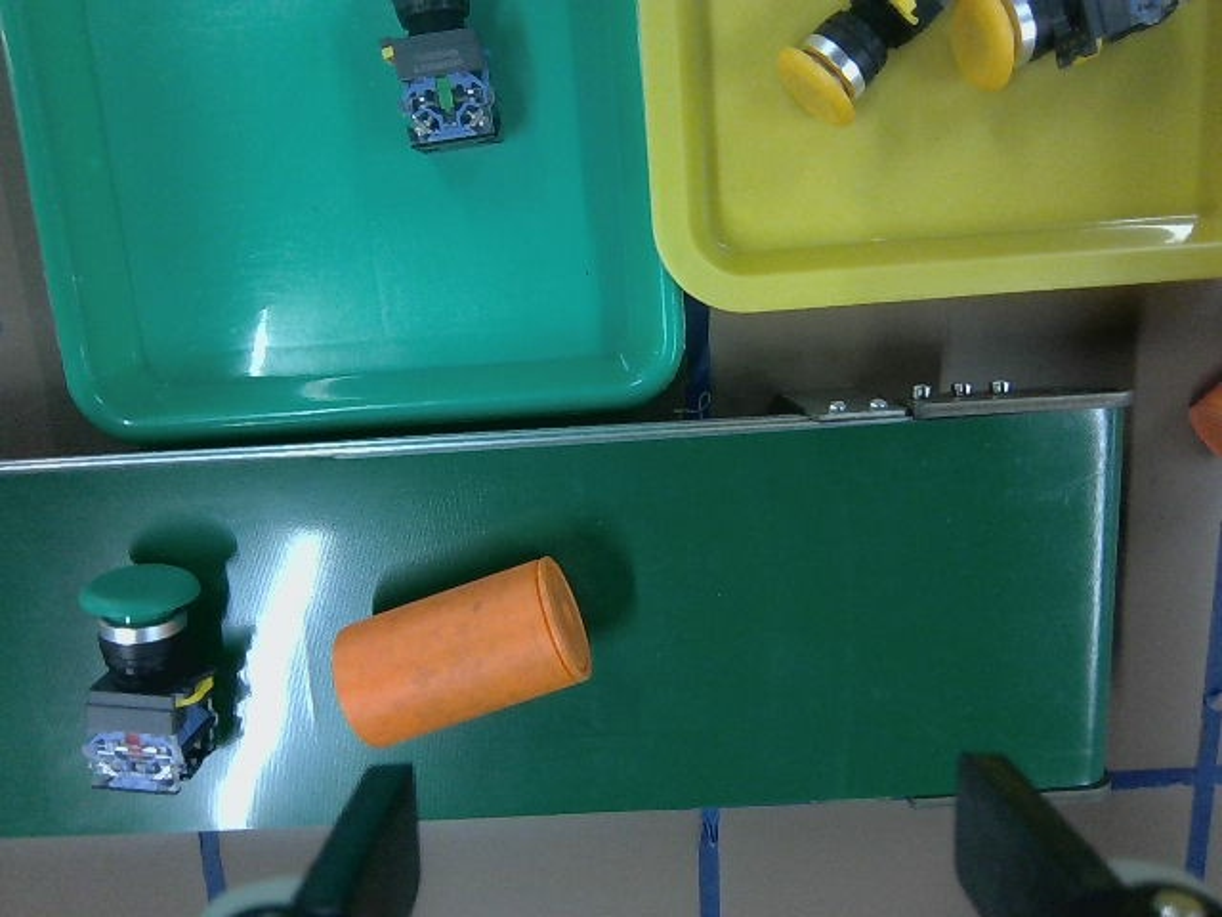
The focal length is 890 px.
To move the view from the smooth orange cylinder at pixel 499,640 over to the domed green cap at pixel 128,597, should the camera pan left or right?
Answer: Left
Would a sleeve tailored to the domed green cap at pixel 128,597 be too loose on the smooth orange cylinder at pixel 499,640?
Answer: No
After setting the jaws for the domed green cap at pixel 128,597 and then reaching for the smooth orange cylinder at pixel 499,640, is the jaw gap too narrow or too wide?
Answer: Too narrow
